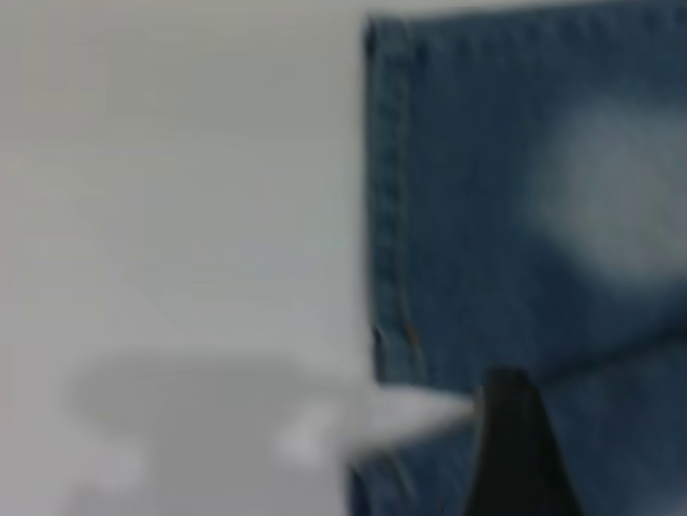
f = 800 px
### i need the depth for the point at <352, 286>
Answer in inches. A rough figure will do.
Roughly 15 inches.

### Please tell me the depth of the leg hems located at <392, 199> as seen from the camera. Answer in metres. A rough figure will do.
Roughly 0.39 metres.

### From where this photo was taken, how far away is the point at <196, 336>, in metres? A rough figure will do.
Roughly 0.36 metres.

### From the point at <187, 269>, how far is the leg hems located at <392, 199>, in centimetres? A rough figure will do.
Roughly 10 centimetres.

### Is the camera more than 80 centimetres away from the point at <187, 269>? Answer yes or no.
No.

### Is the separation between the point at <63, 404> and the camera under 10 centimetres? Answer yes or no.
No.

